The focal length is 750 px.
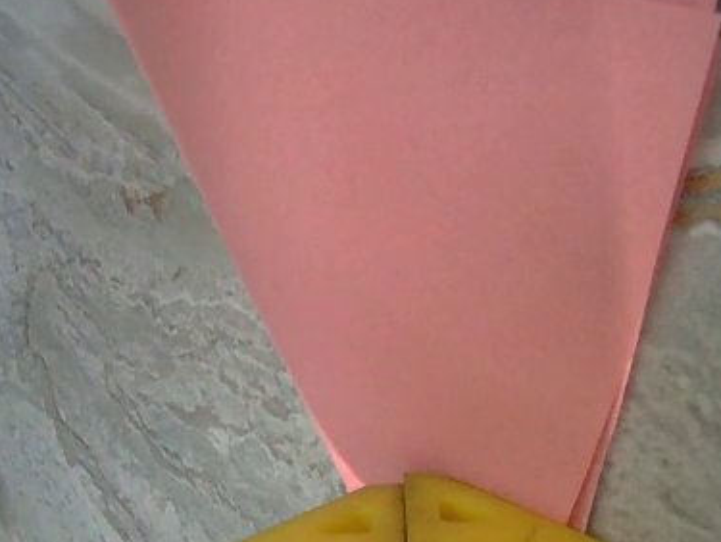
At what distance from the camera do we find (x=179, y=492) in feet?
0.435

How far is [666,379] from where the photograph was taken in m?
0.072

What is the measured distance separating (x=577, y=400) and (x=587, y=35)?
3.7 cm

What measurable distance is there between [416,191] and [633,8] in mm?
30

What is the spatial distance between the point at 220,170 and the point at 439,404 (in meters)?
0.046

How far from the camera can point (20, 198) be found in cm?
14.9

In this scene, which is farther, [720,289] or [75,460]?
[75,460]

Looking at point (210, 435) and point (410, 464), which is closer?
point (410, 464)

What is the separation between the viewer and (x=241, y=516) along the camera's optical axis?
122 millimetres

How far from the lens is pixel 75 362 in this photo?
0.484ft

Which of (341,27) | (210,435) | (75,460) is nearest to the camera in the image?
(341,27)

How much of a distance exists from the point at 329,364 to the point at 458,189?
0.032 meters

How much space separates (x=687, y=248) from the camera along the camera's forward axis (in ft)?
0.222

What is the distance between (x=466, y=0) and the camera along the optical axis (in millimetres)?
75

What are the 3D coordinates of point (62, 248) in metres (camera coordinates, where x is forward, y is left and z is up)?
(0.142, 0.055, 0.004)

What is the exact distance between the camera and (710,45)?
0.062 metres

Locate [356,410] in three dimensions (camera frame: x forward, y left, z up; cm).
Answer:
(9.9, 0.0, -1.8)

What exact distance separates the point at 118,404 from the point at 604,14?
0.110m

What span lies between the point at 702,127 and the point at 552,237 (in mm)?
18

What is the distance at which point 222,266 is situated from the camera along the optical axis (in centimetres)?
11.2

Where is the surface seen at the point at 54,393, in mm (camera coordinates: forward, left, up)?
(156, 62, -25)

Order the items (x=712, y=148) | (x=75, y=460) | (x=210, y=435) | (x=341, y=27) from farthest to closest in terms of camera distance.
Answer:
(x=75, y=460) → (x=210, y=435) → (x=341, y=27) → (x=712, y=148)

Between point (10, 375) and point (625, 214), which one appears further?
point (10, 375)
